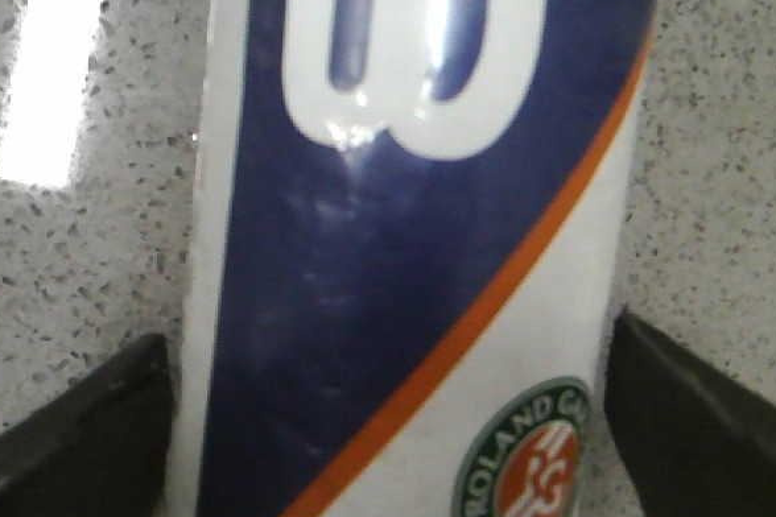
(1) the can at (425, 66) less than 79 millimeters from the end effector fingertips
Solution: Yes.
